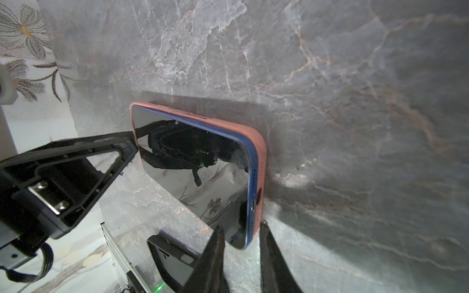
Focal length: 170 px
| gripper-frame offset to the pink phone case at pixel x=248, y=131 (centimetres; use signs: + is right and down and forward) | 1, -5, 2 |
